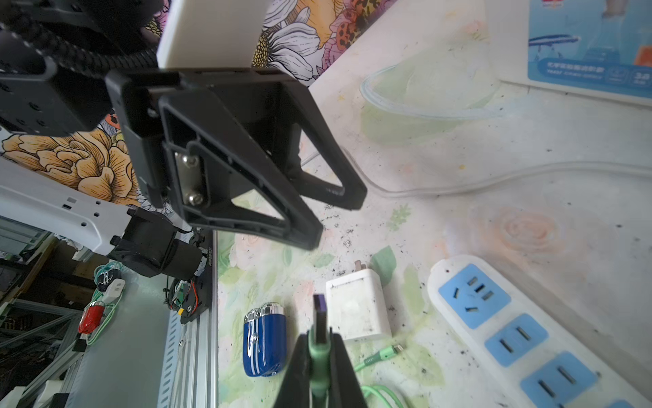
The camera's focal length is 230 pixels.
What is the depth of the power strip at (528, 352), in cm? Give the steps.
Real size ≈ 5.1 cm
Edge pixels: (501, 385), (556, 321)
Size in pixels = √((556 - 501)² + (385 - 321)²) = 84 px
Distance = focal length · real size / size in pixels = 230 · 5.1 / 84 = 14.0 cm
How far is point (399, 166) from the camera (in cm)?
30.4
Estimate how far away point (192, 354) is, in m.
0.359
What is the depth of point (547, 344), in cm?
14.1
